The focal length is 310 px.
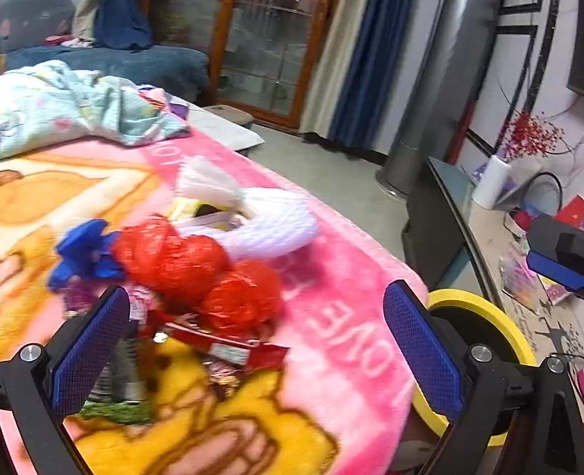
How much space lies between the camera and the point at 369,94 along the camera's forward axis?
194.5 centimetres

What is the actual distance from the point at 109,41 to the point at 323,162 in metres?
1.867

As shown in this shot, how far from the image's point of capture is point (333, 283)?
0.338m

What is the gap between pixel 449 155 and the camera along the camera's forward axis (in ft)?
6.147

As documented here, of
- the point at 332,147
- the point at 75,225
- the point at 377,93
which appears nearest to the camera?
the point at 75,225

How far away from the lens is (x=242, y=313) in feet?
0.771

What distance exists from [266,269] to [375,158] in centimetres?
225.9

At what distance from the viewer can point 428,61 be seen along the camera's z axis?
157.1 centimetres

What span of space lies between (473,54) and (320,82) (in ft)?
3.570

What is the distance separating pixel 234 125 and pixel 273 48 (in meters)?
1.638

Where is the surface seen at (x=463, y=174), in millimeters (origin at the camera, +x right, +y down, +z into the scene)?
(840, -276, 1321)

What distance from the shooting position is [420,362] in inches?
3.38

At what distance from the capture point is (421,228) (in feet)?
4.170

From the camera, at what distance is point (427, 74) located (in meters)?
1.609

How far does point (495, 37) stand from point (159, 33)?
2713mm

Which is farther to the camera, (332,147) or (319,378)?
(332,147)

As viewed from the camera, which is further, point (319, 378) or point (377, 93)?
point (377, 93)

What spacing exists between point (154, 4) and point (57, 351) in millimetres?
3041

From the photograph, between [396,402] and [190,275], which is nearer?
[190,275]

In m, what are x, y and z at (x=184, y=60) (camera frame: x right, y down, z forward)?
(-0.719, -1.214, 1.796)

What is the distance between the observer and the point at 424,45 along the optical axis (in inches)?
69.16

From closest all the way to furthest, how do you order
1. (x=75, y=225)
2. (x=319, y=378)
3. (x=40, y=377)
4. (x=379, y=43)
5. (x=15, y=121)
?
(x=40, y=377), (x=319, y=378), (x=75, y=225), (x=15, y=121), (x=379, y=43)

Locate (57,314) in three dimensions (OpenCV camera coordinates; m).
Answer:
(-0.191, 0.071, 0.200)
